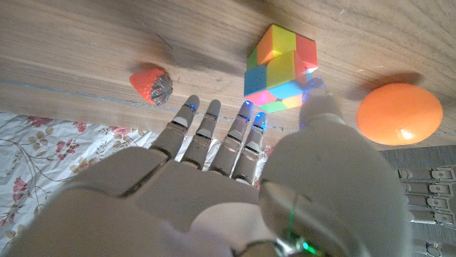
How far is the cube at (x=281, y=68) away from the small strawberry at (x=151, y=83) in cm? No need to be exact. Don't use digits.
Fourteen centimetres
Depth of the small strawberry at (x=151, y=83) from the viewer in cm? No need to be exact. Don't use digits.
Eighteen centimetres
Is the cube at (x=281, y=68) or the orange at (x=399, y=115) the nearer one?
The cube
Teleop here, how wide is the small strawberry at (x=151, y=83) so I can set the jaws in cm? No need to be exact. Don't use digits.
Four centimetres
